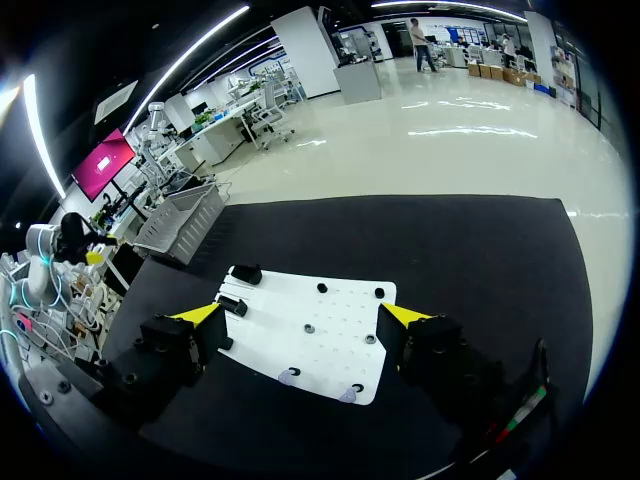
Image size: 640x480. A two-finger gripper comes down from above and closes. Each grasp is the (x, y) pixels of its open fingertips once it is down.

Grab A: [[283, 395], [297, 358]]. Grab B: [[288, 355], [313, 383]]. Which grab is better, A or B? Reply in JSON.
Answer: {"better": "A", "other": "slips"}

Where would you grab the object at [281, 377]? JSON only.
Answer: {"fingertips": [[278, 370], [304, 380]]}

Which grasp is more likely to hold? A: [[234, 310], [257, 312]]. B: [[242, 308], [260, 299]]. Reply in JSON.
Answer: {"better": "A", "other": "slips"}

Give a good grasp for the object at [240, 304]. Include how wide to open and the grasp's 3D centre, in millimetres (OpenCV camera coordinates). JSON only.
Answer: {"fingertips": [[238, 329], [252, 294]], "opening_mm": 63, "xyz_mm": [-98, 122, 306]}

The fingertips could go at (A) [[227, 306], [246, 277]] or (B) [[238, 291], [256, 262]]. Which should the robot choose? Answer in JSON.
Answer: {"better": "B", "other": "finger_hits_object"}

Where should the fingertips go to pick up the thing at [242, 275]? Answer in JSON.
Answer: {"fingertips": [[241, 295], [260, 259]]}

